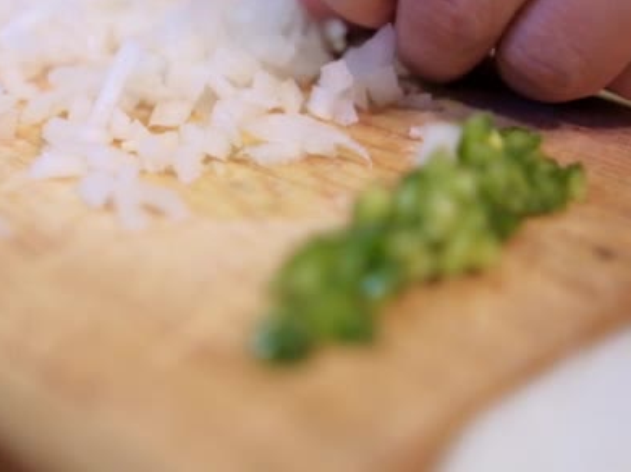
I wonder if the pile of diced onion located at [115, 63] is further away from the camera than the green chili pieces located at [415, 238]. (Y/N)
Y
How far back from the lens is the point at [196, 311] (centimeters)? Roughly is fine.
about 23 cm
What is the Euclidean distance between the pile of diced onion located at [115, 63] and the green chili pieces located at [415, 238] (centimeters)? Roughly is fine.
about 9 cm
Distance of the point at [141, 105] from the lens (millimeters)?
about 298 mm
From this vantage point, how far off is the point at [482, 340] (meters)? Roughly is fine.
about 0.22 m
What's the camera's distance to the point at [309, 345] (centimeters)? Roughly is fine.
about 22 cm
